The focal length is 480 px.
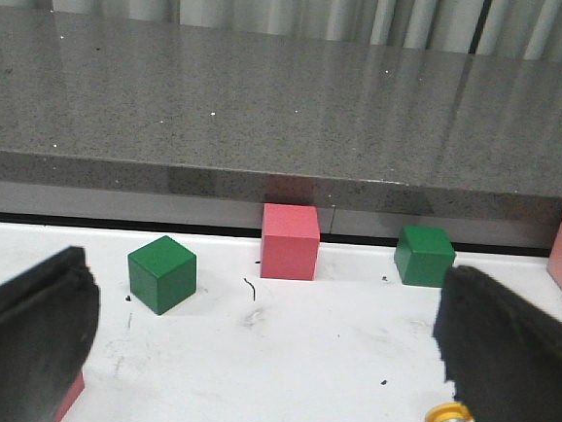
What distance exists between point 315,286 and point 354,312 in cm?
5.2

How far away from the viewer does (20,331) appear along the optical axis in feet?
0.258

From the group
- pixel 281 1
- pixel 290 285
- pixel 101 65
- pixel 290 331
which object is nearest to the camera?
pixel 290 331

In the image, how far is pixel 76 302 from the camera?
94mm

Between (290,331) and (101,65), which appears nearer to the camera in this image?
(290,331)

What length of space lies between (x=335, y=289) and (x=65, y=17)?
86.7cm

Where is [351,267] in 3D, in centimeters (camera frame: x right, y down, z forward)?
(8.3, 6.6, 56.5)

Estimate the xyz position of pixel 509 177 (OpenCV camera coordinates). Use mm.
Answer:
(279, -41, 588)

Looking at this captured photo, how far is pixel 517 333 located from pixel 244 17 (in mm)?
1120

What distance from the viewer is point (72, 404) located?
0.391 m

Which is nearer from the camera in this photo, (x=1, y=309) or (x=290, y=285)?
(x=1, y=309)

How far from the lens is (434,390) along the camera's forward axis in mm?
439

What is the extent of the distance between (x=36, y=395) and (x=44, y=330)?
0.012m

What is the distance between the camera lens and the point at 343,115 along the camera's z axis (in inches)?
27.75

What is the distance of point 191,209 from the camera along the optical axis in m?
0.571

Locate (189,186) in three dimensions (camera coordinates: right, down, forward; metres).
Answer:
(-0.106, -0.029, 0.548)

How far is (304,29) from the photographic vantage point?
1109mm

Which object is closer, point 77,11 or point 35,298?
point 35,298

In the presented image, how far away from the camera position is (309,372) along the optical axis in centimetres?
44.0

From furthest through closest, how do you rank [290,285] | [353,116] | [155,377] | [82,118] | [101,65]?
[101,65]
[353,116]
[82,118]
[290,285]
[155,377]

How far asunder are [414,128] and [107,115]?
426 mm

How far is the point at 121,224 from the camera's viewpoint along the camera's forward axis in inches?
22.98

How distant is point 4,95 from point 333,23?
0.708 meters
